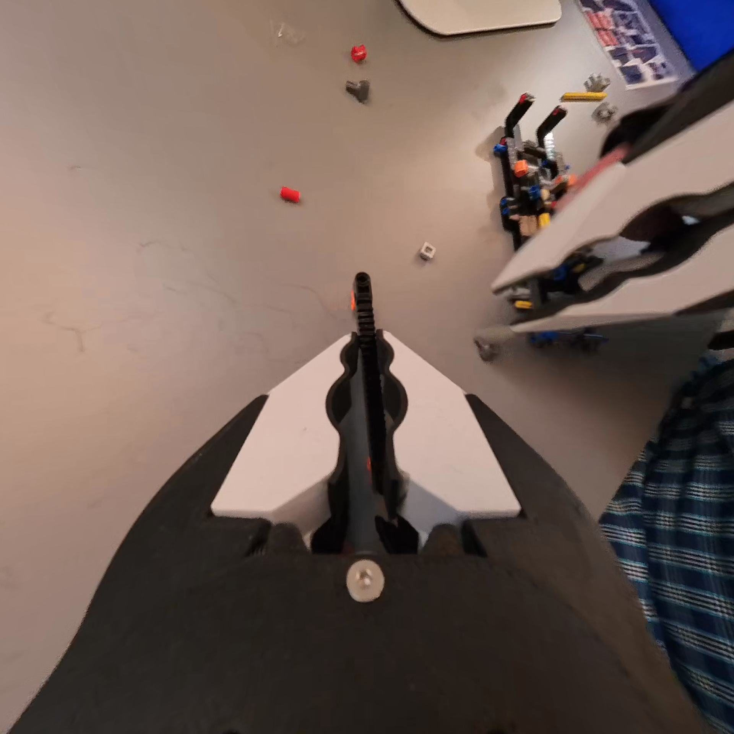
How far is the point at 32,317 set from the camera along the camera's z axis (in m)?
0.118

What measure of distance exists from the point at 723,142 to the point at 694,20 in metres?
0.583

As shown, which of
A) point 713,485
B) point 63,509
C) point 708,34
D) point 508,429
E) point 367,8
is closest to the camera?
point 508,429

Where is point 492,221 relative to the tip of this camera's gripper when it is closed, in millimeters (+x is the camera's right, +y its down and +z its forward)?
(91, -90, 72)

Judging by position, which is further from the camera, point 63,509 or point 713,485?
point 713,485

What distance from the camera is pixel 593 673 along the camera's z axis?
0.040m

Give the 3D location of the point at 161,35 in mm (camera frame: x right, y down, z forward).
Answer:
(-108, -174, 162)

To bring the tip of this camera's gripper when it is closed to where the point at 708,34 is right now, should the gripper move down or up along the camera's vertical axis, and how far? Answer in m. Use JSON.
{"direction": "up", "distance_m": 0.433}

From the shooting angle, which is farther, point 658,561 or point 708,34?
point 708,34

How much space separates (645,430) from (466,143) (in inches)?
10.09

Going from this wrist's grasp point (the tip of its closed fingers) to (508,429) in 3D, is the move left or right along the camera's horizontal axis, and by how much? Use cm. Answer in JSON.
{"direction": "right", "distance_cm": 3.8}

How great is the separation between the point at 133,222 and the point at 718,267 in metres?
0.249

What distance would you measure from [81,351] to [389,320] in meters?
0.138

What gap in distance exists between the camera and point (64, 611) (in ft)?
0.343

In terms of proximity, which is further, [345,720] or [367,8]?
[367,8]

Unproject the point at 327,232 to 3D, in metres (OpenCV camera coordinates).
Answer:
(-0.022, -0.076, 0.173)

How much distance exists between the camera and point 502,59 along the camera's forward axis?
0.273m

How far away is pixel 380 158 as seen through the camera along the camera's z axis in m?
0.198

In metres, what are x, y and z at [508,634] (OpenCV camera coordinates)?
(0.020, 0.038, 0.043)

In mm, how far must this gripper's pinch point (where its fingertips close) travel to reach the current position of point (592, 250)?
230

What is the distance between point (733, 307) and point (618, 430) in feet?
0.403

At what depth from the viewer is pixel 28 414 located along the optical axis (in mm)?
112

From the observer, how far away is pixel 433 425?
8.3 centimetres

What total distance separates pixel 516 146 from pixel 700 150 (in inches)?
6.25

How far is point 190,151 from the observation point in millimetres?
154

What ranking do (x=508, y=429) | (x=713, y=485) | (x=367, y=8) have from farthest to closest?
1. (x=367, y=8)
2. (x=713, y=485)
3. (x=508, y=429)

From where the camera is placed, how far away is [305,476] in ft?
0.230
